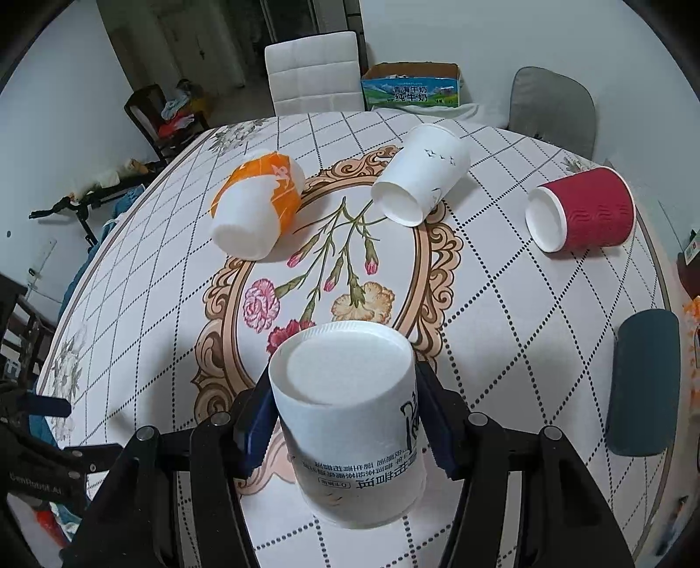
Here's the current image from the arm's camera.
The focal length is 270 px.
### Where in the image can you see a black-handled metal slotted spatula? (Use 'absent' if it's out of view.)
absent

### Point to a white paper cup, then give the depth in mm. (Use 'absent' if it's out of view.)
(350,419), 74 mm

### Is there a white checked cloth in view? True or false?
true

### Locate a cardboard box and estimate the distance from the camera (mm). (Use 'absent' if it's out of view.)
(411,88), 738 mm

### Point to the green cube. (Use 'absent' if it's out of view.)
absent

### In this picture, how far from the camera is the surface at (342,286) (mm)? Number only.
230

